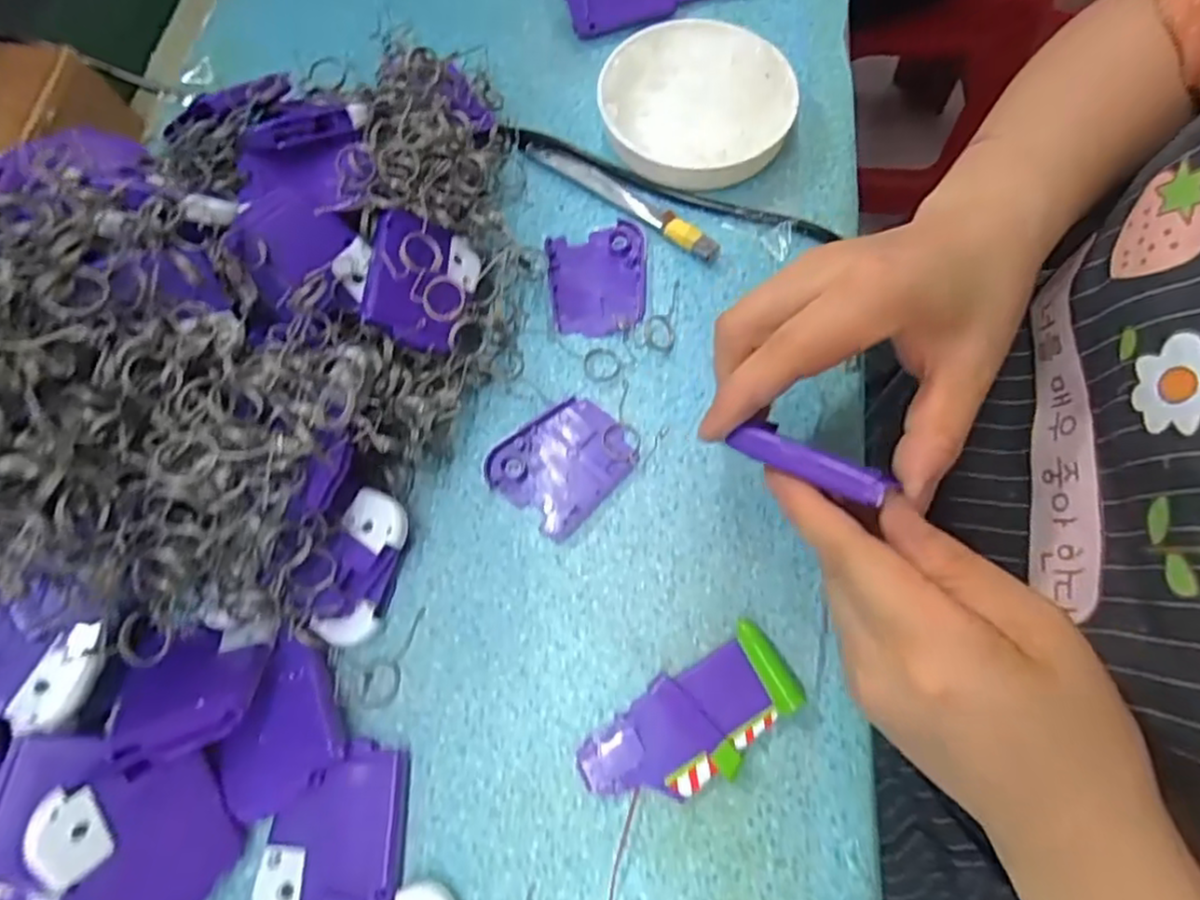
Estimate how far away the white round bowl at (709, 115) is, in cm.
37.8
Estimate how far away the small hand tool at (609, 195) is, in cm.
36.8
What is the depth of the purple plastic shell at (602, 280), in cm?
35.4
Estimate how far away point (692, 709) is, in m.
0.26
